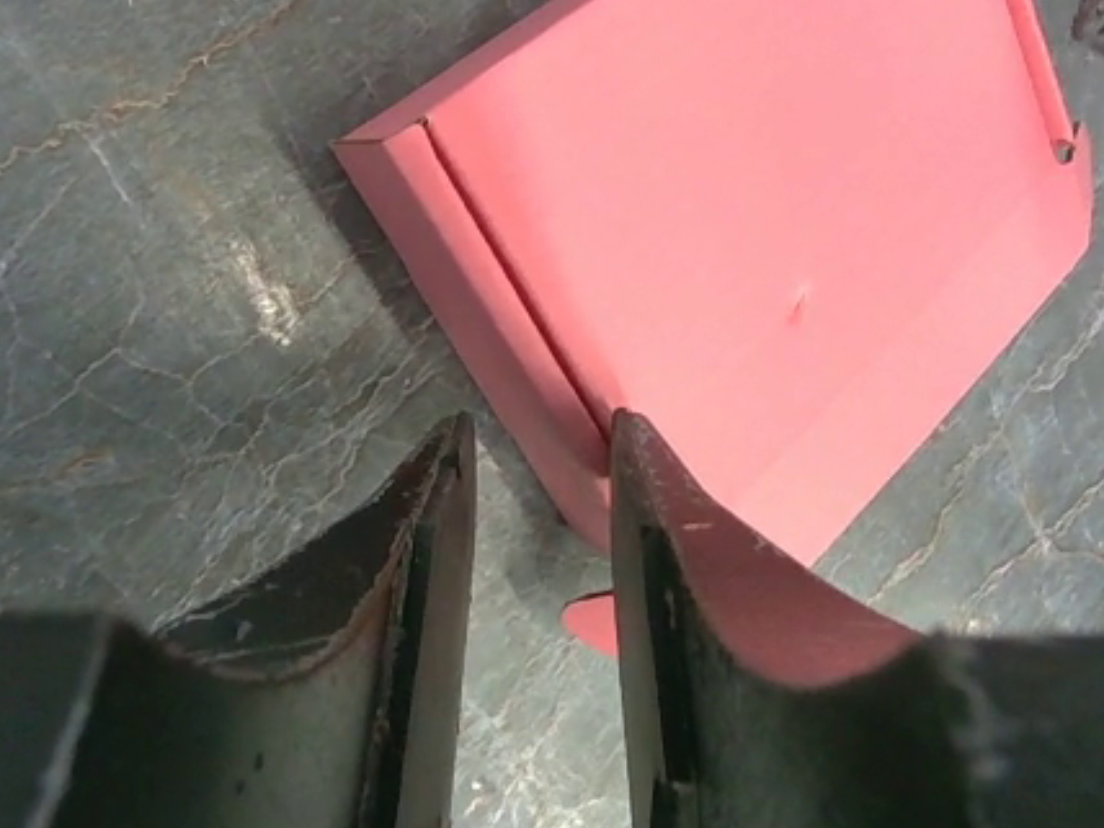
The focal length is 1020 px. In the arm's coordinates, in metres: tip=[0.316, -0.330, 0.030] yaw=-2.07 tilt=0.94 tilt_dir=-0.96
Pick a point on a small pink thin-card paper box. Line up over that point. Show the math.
Small pink thin-card paper box: at (751, 194)
Where the gripper would land: (536, 439)
Error right in the picture ≈ 0.036 m
Error up in the picture ≈ 0.037 m
Picture right, in the arm's axes = (cos(yaw), sin(yaw)) = (cos(-2.07), sin(-2.07)) = (-0.479, -0.878)
Picture up, in the arm's axes = (-sin(yaw), cos(yaw)) = (0.878, -0.479)
Move = error right · picture right + error up · picture up = 0.036 · (-0.479, -0.878) + 0.037 · (0.878, -0.479) = (0.015, -0.049) m
Target = tip + move = (0.316, -0.330) + (0.015, -0.049) = (0.331, -0.379) m
Distance to move = √(0.015² + (-0.049)²) = 0.051 m
Lined up before moving (within 0.02 m)? 0.051 ≥ 0.02, so no
